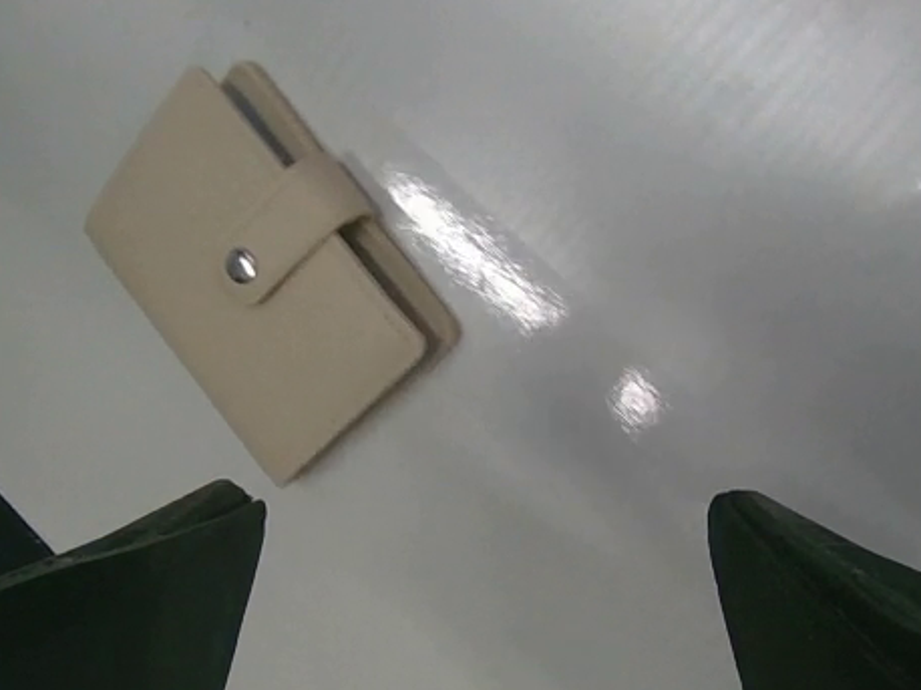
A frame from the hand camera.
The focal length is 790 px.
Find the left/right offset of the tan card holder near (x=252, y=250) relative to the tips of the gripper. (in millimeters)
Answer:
69 mm left
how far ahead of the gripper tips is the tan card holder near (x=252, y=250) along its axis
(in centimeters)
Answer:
10.1 cm
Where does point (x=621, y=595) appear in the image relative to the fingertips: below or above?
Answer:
below
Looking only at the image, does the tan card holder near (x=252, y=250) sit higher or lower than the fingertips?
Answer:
higher
